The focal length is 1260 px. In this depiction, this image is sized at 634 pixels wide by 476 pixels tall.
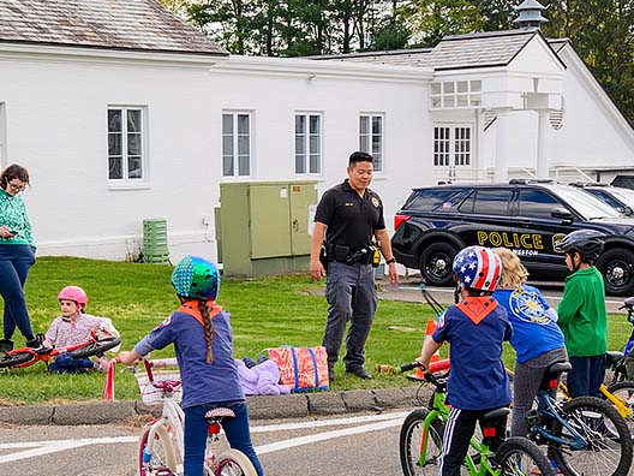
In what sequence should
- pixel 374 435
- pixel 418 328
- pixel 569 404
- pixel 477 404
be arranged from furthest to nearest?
pixel 418 328
pixel 374 435
pixel 569 404
pixel 477 404

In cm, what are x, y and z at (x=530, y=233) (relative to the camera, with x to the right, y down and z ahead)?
(358, -6, 2175)

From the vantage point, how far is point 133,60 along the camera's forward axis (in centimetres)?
2575

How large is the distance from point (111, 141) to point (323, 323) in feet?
37.9

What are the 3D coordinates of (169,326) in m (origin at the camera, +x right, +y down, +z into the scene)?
(-0.79, 0.48, 6.74)

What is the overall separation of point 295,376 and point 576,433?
3.39 meters

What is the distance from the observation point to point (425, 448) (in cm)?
759

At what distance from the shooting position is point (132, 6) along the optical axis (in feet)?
89.7

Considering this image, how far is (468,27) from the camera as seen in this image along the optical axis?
235ft

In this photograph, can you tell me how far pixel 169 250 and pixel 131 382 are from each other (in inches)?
633

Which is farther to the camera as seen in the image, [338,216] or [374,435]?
[338,216]

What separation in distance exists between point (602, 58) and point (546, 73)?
35074mm

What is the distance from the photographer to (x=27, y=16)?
2438 cm

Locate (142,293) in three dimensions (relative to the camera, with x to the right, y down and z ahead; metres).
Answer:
(-2.59, 0.83, 18.47)

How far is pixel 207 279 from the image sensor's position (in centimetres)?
662

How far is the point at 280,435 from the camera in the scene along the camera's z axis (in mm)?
9682

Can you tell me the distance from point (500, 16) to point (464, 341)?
6547 cm

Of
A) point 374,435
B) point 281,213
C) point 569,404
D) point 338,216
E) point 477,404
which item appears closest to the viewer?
point 477,404

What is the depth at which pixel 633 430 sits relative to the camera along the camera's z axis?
9.50 metres

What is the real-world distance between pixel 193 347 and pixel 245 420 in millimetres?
505

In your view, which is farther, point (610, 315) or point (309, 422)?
point (610, 315)

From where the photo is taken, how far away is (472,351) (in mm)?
6846

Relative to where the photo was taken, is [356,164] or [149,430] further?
[356,164]
